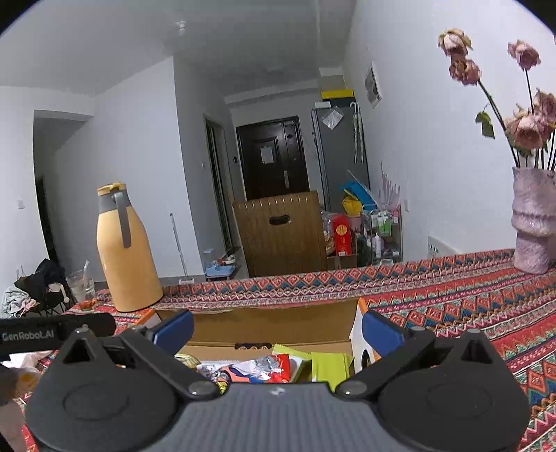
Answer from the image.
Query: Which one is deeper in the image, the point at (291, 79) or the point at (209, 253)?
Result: the point at (291, 79)
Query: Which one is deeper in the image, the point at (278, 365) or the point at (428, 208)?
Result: the point at (428, 208)
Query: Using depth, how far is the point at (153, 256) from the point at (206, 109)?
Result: approx. 220cm
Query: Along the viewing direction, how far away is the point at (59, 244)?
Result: approx. 303cm
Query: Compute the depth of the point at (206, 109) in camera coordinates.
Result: approx. 326cm
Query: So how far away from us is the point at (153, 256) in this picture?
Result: approx. 291cm
